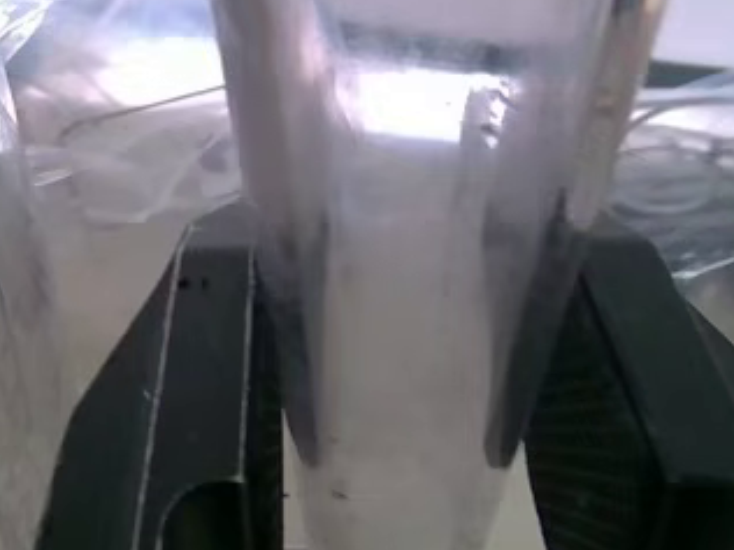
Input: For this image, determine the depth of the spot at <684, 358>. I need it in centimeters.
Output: It's 6.9 centimeters away.
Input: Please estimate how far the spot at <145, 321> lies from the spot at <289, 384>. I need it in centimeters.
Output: Straight line: 1.4 centimeters.
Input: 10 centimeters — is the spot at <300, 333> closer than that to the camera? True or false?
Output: True.
